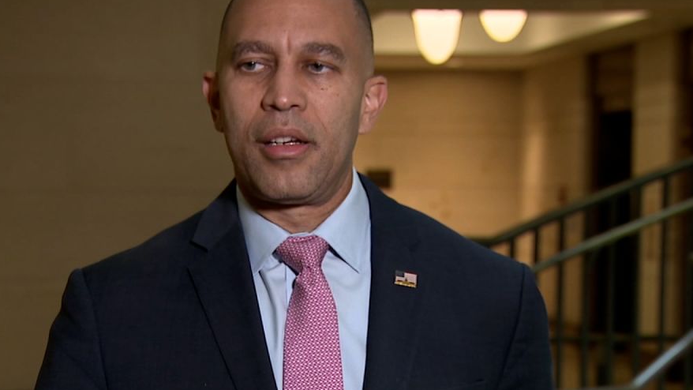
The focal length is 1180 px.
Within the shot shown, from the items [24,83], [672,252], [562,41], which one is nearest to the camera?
[24,83]

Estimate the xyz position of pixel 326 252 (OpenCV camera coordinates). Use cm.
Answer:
(-3, 7, 151)

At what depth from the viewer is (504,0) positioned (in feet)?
17.5

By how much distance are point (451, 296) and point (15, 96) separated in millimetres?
3786

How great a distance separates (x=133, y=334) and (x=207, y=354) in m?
0.09

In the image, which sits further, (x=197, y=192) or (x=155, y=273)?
(x=197, y=192)

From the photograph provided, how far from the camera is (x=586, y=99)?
9.70 m

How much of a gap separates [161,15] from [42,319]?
139 centimetres

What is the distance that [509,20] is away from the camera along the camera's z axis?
20.2ft

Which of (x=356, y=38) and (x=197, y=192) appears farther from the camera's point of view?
(x=197, y=192)

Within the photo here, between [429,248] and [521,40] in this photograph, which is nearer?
[429,248]

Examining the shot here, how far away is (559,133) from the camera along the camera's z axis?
10.2 m

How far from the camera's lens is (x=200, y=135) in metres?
5.12

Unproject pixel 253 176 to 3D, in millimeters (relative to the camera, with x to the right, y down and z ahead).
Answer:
(-116, -23, 1467)

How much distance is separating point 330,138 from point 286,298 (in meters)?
0.21

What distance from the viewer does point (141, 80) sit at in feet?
16.5

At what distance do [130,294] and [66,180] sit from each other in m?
3.71

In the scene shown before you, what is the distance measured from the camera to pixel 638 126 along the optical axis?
8435mm

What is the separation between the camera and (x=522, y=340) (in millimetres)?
1504

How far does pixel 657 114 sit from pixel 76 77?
4.63 meters

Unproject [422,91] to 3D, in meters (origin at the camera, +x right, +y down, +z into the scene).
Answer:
(0.71, -0.96, 10.96)

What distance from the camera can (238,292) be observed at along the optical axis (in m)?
1.45

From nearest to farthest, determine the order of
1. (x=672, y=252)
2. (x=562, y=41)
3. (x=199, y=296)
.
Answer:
(x=199, y=296) → (x=672, y=252) → (x=562, y=41)
